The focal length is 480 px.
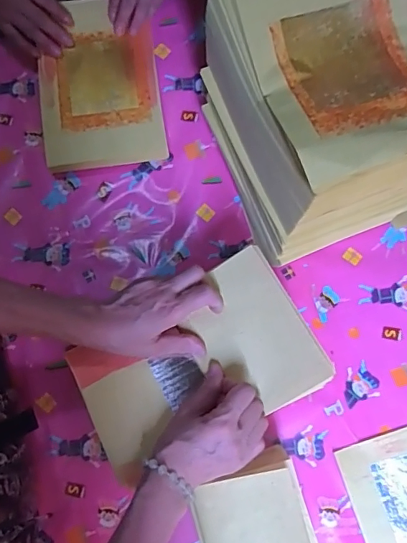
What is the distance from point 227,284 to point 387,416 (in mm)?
263

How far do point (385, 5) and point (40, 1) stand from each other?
43.2 centimetres

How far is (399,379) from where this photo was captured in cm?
58.4

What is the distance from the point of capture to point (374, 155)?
0.386 metres

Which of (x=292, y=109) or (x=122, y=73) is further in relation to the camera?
(x=122, y=73)

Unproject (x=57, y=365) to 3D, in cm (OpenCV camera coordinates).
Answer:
(-18.3, 11.7, 58.9)

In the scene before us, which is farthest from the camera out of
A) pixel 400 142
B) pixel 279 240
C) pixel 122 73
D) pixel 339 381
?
pixel 122 73

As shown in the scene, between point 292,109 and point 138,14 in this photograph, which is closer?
point 292,109

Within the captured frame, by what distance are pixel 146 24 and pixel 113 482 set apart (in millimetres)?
584

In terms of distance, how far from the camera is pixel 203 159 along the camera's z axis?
0.649m

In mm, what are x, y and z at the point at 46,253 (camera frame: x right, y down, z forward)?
(-207, -23, 625)

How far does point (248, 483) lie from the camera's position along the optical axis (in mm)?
477

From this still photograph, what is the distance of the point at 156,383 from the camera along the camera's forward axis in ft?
1.620

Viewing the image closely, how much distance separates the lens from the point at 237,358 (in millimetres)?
496

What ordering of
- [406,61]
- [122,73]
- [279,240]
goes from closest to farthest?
[406,61] → [279,240] → [122,73]

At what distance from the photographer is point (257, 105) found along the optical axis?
450 mm

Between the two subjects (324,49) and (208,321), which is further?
(208,321)

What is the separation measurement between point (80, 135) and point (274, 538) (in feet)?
1.734

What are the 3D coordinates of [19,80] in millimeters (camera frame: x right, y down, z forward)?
(-257, -266, 670)

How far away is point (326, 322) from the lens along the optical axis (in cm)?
60.1

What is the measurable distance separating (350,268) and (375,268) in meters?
0.031

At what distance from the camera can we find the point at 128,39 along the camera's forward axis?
2.122 ft

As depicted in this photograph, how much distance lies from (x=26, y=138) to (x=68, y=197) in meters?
0.103
